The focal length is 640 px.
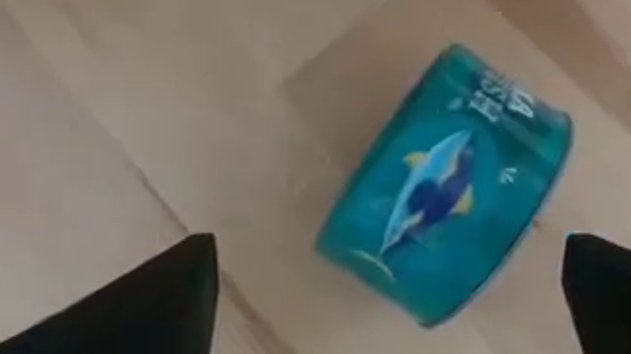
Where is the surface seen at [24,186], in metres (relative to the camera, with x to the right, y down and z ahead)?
(-0.083, 0.003, 0.185)

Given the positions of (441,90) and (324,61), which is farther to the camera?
(324,61)

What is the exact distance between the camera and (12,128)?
0.186 m

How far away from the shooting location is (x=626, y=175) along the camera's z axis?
194mm

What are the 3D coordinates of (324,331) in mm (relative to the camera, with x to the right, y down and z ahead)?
(3, 45, 187)

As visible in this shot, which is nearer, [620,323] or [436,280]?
[620,323]

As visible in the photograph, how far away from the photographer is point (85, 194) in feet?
0.609

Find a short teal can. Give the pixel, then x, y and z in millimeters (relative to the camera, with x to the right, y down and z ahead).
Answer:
(447, 186), at (28, 2, 131)

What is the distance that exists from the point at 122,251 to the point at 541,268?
0.124 m

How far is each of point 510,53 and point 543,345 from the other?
90 millimetres

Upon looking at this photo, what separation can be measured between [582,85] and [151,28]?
134 millimetres

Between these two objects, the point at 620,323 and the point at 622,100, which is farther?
the point at 622,100

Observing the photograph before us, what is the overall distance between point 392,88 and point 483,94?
2.32 inches

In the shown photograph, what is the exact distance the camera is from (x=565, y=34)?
0.195 m

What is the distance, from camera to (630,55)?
0.196 meters

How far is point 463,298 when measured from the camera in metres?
0.136

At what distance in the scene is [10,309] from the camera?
18.3 centimetres

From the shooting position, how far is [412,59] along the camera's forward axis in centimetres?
19.2
